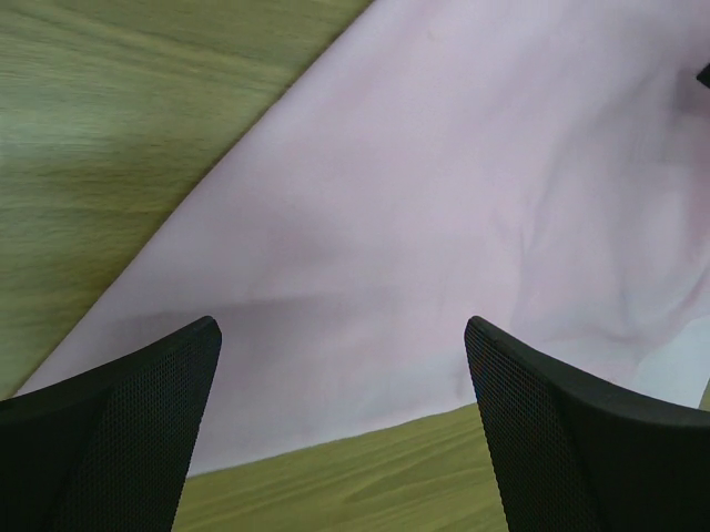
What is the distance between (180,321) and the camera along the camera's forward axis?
16.5 centimetres

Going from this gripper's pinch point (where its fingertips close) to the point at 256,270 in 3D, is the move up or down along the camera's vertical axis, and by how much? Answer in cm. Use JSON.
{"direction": "up", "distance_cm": 1.9}

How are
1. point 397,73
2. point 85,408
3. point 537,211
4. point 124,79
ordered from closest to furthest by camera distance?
point 85,408
point 124,79
point 397,73
point 537,211

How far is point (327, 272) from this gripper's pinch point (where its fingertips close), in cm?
4.5

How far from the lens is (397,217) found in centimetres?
20.1

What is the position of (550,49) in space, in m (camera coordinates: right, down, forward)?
(0.101, -0.116, 0.224)

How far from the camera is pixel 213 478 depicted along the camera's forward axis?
0.603 feet

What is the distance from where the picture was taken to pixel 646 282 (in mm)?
308

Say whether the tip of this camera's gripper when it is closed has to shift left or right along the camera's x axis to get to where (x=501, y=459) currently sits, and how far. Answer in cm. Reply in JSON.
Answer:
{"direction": "right", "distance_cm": 4.4}

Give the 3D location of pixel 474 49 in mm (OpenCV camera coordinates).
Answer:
(55, -104, 202)

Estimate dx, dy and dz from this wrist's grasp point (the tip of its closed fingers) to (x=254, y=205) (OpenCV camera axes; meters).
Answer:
(-0.034, -0.044, 0.020)

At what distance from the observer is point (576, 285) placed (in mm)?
272

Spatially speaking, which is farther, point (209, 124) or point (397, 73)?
point (397, 73)

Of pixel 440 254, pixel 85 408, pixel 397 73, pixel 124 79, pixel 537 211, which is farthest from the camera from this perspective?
pixel 537 211

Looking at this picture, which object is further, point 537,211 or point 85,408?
point 537,211

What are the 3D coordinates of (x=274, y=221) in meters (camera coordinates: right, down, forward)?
(-0.033, -0.020, 0.175)

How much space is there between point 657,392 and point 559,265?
7.10 inches

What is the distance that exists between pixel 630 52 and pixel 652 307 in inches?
7.04

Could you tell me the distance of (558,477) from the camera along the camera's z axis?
81 millimetres

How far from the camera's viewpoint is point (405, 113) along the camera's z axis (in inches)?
7.57

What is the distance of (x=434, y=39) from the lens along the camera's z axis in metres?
0.19

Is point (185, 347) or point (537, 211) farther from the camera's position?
point (537, 211)

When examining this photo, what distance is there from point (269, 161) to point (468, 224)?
107mm

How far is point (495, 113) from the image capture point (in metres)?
0.21

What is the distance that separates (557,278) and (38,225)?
25.7 cm

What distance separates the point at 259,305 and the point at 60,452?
0.11m

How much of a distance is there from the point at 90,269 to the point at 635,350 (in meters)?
0.35
